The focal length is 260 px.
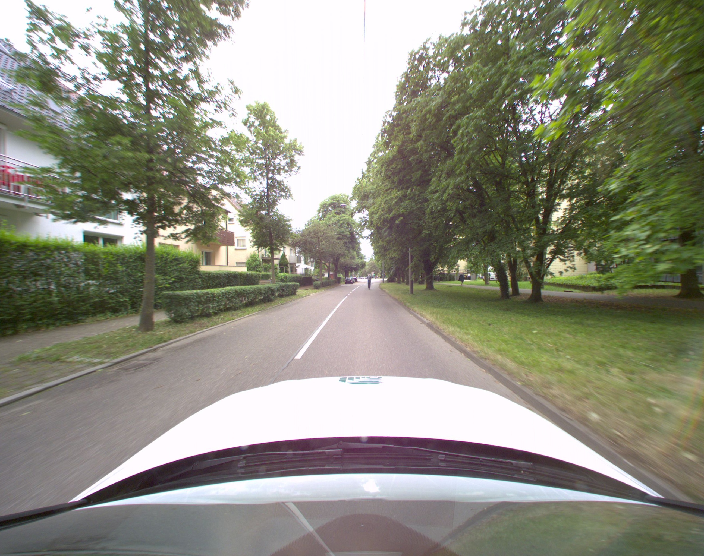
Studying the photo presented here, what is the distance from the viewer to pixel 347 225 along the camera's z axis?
51384mm

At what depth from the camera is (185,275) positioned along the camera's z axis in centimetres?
1278

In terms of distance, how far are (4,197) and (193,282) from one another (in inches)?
260

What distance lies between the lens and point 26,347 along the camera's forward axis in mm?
5583

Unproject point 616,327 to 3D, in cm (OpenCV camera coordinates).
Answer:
(665, 130, 675)

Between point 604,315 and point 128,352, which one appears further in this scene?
point 604,315

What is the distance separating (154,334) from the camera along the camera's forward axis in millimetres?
6493

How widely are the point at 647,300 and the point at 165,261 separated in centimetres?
2163

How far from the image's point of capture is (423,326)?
8033mm

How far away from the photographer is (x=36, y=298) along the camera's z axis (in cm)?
693

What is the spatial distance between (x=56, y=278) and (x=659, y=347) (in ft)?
46.9

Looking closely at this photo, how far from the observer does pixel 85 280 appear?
322 inches

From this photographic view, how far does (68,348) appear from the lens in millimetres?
5280

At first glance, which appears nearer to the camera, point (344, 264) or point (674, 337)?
point (674, 337)

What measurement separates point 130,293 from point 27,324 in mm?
3107

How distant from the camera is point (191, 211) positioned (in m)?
7.50

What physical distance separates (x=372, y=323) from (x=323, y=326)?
1.59 meters

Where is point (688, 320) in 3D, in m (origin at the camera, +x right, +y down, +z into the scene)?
(9.47, 1.25, 7.53)

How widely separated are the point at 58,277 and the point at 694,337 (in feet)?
51.3

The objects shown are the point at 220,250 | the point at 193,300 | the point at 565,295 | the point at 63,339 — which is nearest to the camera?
the point at 63,339

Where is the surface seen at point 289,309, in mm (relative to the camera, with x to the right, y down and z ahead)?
(-3249, 1549, 12673)

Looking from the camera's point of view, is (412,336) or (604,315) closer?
(412,336)

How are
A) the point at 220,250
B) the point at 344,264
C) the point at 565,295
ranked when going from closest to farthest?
the point at 565,295 → the point at 220,250 → the point at 344,264
